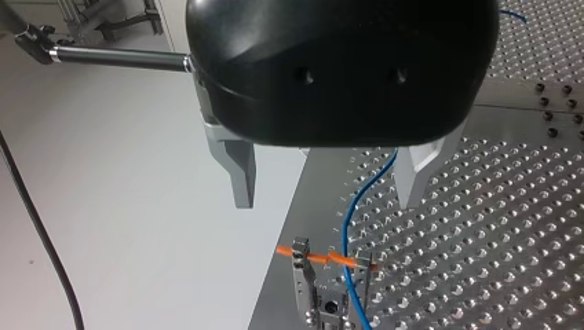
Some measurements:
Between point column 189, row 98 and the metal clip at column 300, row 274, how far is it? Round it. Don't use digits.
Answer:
one hundred seventy-seven centimetres
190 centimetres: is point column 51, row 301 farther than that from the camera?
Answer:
no
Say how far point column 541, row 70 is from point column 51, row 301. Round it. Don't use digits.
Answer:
one hundred twenty-three centimetres
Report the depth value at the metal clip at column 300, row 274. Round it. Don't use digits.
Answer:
seventeen centimetres
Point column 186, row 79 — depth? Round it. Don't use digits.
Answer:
one hundred ninety-four centimetres
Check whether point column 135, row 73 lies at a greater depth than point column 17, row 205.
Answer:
yes
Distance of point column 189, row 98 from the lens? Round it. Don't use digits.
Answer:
one hundred eighty-three centimetres
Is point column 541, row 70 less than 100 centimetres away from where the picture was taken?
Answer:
yes
